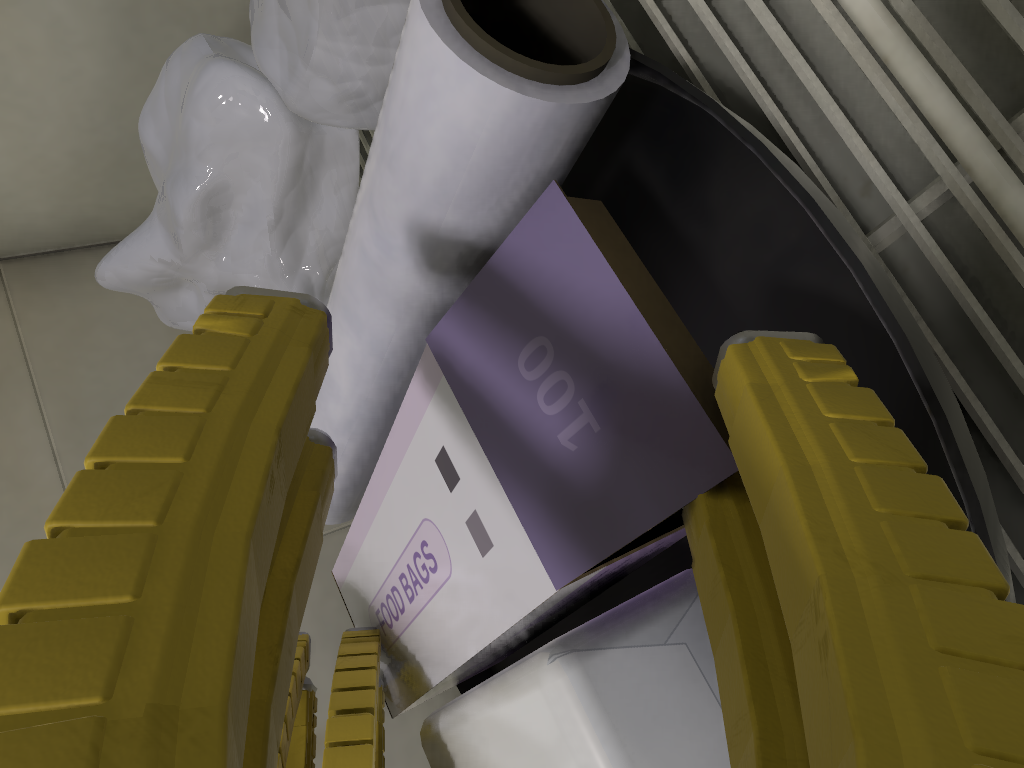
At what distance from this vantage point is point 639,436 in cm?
15.6

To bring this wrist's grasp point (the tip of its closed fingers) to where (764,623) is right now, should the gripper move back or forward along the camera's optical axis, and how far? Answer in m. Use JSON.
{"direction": "back", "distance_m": 0.028}

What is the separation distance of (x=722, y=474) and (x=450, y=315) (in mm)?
83

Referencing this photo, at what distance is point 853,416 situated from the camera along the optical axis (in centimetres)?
11.5

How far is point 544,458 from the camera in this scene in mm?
176

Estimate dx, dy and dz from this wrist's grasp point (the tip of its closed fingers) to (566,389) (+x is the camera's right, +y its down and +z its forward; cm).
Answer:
(1.1, -0.6, 2.2)

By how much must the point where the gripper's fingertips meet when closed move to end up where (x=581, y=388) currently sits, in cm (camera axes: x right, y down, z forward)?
(1.4, -0.6, 1.9)

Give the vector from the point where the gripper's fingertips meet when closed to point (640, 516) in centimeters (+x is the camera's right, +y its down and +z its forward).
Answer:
(2.6, 2.1, 1.1)

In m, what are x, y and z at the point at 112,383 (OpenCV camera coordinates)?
(-0.238, 0.000, 0.446)

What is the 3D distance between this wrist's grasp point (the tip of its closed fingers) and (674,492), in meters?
0.035

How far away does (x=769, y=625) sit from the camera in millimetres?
118

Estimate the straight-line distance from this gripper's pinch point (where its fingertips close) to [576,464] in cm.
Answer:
2.8

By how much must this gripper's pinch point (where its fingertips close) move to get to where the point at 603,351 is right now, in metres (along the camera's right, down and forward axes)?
(0.018, -0.014, 0.014)

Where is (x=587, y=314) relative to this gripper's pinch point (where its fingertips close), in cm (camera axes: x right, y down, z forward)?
(1.5, -2.2, 1.6)

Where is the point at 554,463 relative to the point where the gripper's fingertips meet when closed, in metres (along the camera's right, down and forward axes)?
(0.008, 0.011, 0.027)

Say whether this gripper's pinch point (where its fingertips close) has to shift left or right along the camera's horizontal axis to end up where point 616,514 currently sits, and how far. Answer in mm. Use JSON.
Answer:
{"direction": "right", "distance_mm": 21}

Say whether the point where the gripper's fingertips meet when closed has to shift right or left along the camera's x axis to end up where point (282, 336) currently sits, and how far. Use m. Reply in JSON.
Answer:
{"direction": "left", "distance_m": 0.039}

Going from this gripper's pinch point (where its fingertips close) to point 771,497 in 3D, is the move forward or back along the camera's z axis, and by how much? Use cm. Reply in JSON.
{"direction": "back", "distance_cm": 3.8}

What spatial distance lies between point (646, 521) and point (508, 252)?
0.070m

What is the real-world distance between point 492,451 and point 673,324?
57 mm
